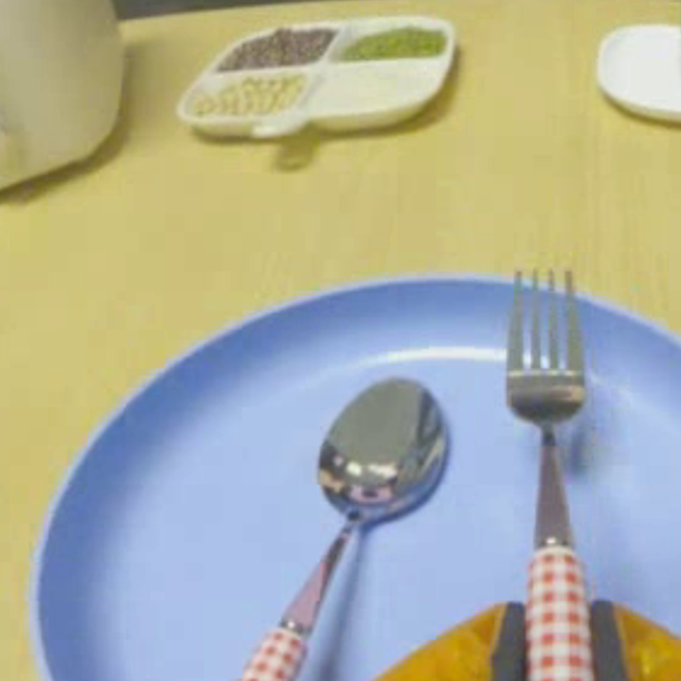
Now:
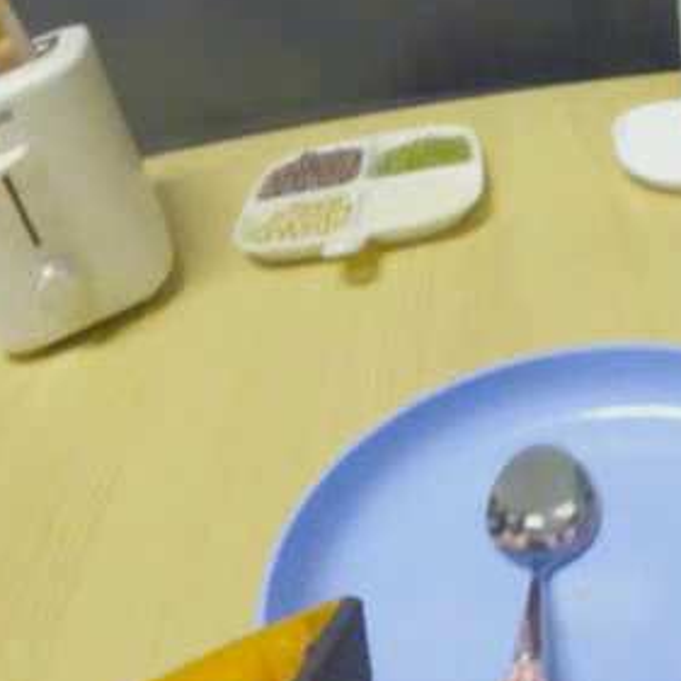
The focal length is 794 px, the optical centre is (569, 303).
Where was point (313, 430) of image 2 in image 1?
[186, 325]
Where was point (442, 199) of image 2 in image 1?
[395, 92]
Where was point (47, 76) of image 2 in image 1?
out of view
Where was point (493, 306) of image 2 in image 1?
[412, 217]
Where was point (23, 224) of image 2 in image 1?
out of view
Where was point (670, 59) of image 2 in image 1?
out of view
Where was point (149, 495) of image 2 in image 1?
[14, 373]
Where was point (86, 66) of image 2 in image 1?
out of view
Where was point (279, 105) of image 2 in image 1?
out of view
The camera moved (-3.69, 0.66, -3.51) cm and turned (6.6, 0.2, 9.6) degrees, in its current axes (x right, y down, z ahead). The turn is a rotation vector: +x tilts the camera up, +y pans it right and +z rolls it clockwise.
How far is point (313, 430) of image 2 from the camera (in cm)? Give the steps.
In image 1: (186, 325)
Lens distortion: too large to triangulate
Depth by eye ≈ 31.4 cm
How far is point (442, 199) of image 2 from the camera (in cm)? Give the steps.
In image 1: (395, 92)
Lens distortion: too large to triangulate
Depth by eye ≈ 45.8 cm
